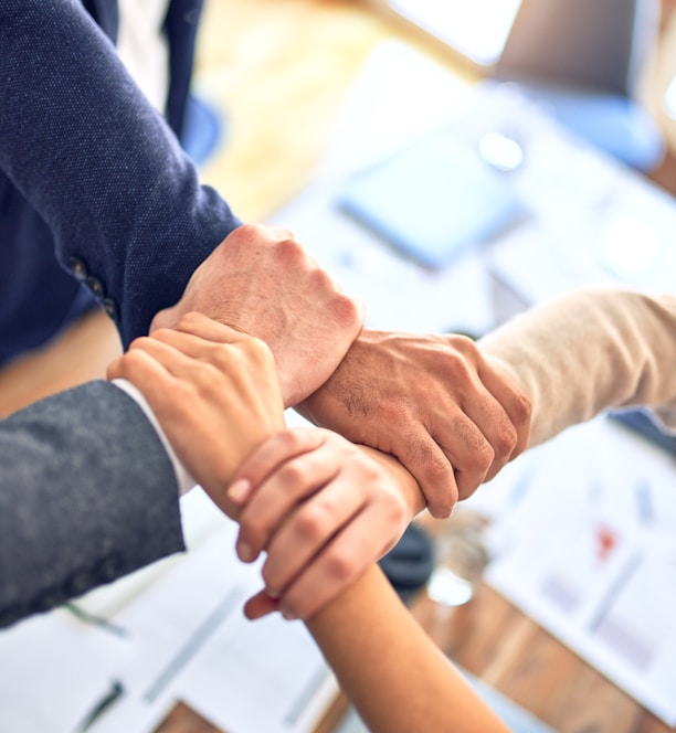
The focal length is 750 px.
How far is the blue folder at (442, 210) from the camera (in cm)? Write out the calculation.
Endpoints: (339, 204), (523, 216)
Real span ~ 36.5 cm
Span in pixels = sqrt((523 - 339)**2 + (216 - 204)**2) = 184 px
Depth = focal length * real span / span in pixels = 750 * 36.5 / 184 = 148.8 cm
